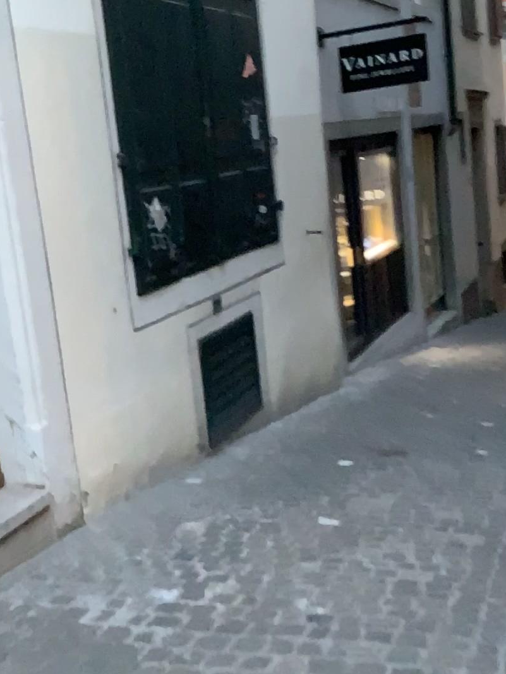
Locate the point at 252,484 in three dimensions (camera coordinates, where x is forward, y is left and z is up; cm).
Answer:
(492, 1, -72)

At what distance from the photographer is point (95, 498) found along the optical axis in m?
4.52

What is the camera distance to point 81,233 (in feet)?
14.7

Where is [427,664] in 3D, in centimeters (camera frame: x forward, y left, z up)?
(288, -49, -92)

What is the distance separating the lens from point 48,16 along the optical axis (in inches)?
168

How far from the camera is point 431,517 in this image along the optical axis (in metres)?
4.28

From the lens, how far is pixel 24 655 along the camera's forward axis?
3100 millimetres

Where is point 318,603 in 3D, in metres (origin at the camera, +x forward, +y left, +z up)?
(3.39, -0.22, -0.89)

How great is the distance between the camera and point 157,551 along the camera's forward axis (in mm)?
4001

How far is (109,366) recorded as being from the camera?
462 cm

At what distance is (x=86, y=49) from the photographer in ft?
15.0

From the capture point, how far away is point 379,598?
3408 millimetres
